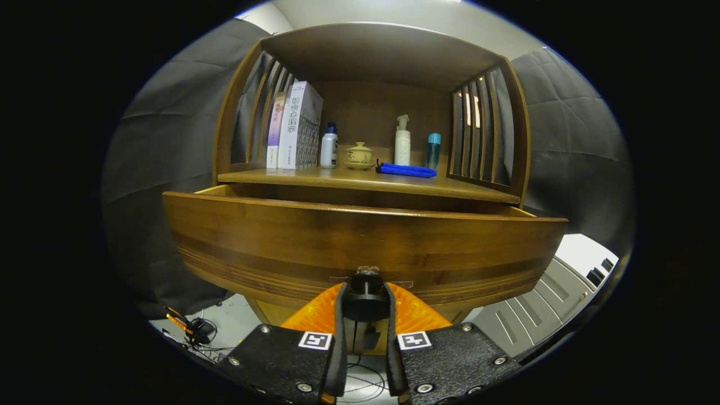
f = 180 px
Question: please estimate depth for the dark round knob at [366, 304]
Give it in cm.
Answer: 12.3 cm

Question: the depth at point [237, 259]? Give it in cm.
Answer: 16.6 cm

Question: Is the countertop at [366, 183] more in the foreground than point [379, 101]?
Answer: yep

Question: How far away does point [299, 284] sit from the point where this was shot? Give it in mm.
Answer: 176 mm

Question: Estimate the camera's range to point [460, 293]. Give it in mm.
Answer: 176 mm

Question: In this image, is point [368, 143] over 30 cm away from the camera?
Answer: yep

